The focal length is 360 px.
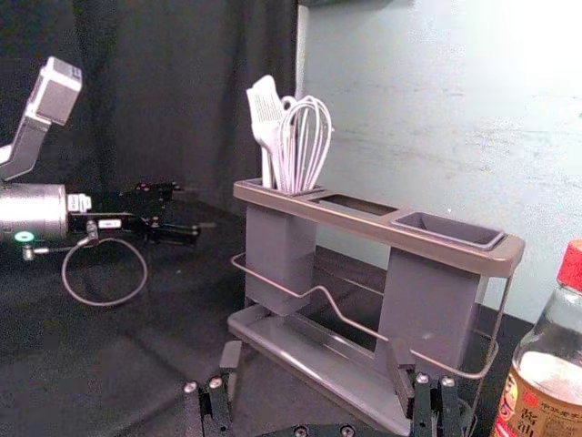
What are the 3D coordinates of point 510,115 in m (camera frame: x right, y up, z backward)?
(0.403, 0.191, -0.649)

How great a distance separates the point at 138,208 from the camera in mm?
393

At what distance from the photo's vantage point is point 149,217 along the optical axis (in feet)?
1.271

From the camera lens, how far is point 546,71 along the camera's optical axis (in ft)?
1.980

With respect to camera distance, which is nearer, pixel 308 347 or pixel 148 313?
pixel 308 347

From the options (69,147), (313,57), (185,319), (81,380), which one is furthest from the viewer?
(313,57)

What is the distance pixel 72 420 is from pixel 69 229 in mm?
177

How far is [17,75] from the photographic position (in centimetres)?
63.1

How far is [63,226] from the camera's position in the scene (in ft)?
1.144

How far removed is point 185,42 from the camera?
0.783 metres

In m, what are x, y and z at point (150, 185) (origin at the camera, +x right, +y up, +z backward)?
(-0.170, 0.042, -0.433)

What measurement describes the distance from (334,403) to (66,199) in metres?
0.320

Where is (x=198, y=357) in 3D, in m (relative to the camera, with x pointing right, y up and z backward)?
(-0.088, -0.132, -0.342)

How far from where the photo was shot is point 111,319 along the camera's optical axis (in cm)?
38.8

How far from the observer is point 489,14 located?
25.16 inches

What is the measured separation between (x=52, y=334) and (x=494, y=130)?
0.756 meters

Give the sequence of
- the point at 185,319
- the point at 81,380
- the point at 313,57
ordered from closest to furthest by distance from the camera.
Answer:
the point at 81,380
the point at 185,319
the point at 313,57

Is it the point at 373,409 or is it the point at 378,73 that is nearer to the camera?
the point at 373,409

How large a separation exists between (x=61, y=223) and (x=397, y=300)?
31.8cm

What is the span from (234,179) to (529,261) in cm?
68.8

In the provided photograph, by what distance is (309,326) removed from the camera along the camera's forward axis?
1.228 feet

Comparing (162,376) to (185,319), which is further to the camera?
(185,319)

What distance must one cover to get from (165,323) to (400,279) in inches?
10.29
